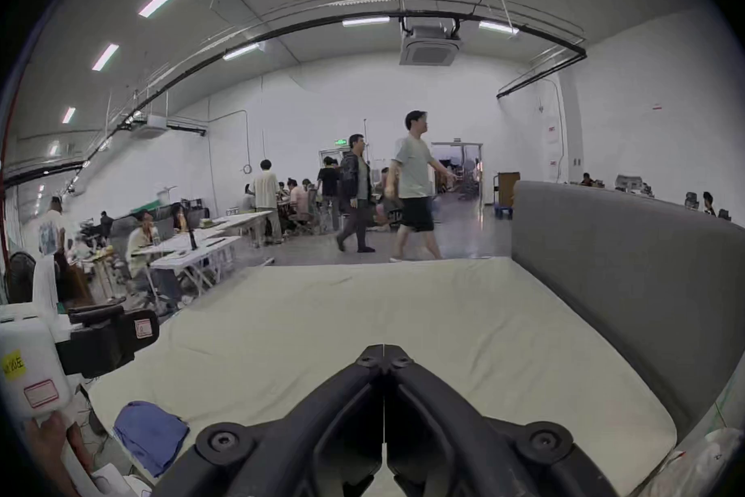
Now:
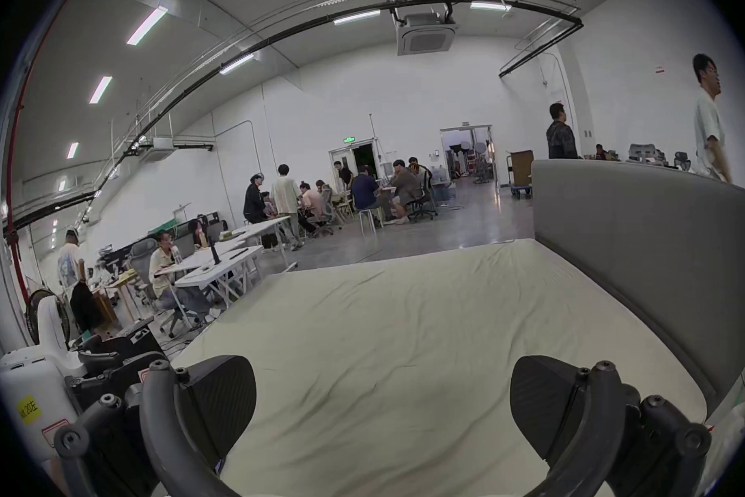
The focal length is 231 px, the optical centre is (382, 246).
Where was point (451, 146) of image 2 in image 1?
[440, 160]
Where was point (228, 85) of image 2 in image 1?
[229, 71]
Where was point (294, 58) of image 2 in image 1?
[298, 54]
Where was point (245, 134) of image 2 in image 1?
[239, 124]
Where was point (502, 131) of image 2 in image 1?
[492, 151]
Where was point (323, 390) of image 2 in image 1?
[285, 384]
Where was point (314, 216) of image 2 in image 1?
[296, 214]
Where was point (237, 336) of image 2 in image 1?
[206, 324]
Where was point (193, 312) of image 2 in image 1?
[165, 297]
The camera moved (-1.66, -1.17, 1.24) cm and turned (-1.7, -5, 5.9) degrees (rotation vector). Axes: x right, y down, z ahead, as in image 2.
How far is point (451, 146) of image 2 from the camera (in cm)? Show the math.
Same point in image 1: (440, 160)
Lens distortion: too large to triangulate
Depth by eye ≈ 709.4 cm
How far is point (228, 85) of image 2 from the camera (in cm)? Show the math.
Same point in image 1: (229, 71)
Lens distortion: too large to triangulate
Depth by eye ≈ 533.7 cm
